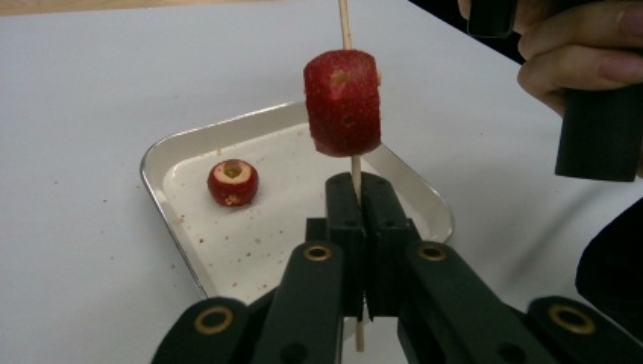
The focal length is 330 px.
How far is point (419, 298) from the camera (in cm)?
6.3
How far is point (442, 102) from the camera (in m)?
0.33
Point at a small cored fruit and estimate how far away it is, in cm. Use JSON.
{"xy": [232, 178], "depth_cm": 19.3}
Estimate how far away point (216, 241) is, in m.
0.18
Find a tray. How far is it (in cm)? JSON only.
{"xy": [237, 241], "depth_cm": 18.1}
